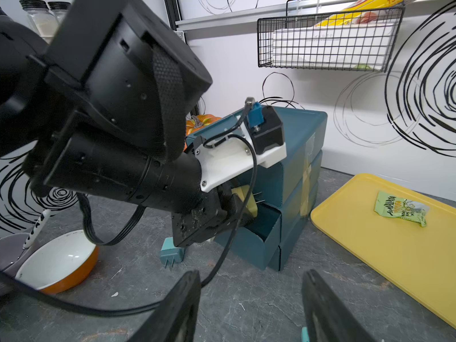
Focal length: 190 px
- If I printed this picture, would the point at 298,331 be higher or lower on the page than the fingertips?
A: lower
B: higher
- A
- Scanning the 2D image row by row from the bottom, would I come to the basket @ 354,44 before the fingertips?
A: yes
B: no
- B
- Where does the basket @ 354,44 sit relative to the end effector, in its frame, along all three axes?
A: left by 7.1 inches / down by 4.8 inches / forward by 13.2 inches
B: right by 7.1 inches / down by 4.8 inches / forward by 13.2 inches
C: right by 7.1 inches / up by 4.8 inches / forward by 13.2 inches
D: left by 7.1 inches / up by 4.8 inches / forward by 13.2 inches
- C
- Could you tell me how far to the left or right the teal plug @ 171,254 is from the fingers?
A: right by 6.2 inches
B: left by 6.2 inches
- B
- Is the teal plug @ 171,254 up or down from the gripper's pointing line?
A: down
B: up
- A
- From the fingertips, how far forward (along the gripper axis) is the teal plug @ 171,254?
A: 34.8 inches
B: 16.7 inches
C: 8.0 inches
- C
